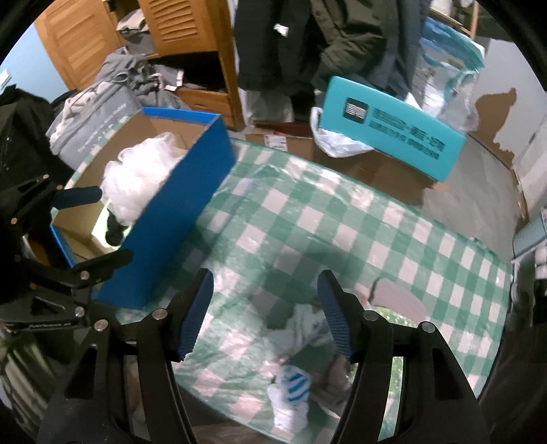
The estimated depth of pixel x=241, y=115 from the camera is 86 centimetres.
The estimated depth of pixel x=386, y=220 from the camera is 29 centimetres.
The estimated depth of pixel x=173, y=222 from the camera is 27 centimetres.
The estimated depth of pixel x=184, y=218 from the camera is 30 centimetres.
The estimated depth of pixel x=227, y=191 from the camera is 34 centimetres.
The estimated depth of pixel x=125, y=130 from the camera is 33 centimetres.
